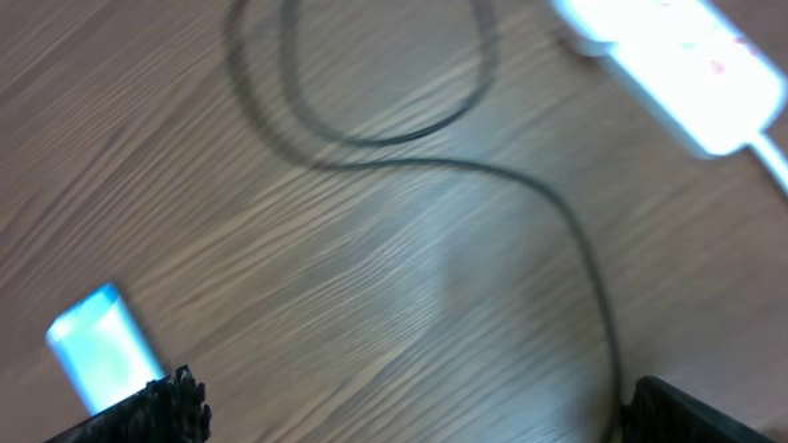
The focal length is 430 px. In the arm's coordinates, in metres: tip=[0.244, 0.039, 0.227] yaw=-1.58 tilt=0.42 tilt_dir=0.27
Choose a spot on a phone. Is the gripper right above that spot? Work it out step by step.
Phone: pixel (96, 340)
Going straight down, the gripper lands at: (462, 276)
Gap right in the image ≈ -0.313 m
Gap up in the image ≈ -0.063 m
Image right, in the arm's axes = (cos(yaw), sin(yaw)) = (cos(-1.58), sin(-1.58)) = (-0.009, -1.000)
Image up, in the arm's axes = (-sin(yaw), cos(yaw)) = (1.000, -0.009)
Move = gap right · image right + gap up · image up = -0.313 · (-0.009, -1.000) + (-0.063) · (1.000, -0.009) = (-0.060, 0.314) m
Goal = tip + move = (0.244, 0.039) + (-0.060, 0.314) = (0.184, 0.353) m
Length of the move = √((-0.060)² + 0.314²) = 0.320 m
Lined up (within 0.02 m)? 0.320 ≥ 0.02, so no
